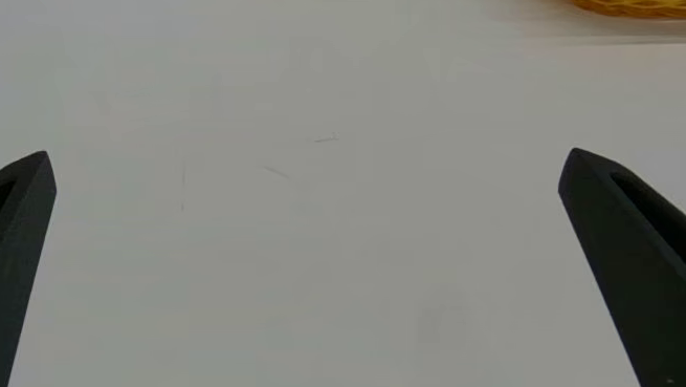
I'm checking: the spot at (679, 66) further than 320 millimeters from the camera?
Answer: yes
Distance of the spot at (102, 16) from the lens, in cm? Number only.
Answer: 43.5
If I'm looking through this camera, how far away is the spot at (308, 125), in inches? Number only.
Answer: 13.6
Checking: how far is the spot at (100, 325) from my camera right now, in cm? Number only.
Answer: 24.3
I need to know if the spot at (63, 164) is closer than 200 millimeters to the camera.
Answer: no
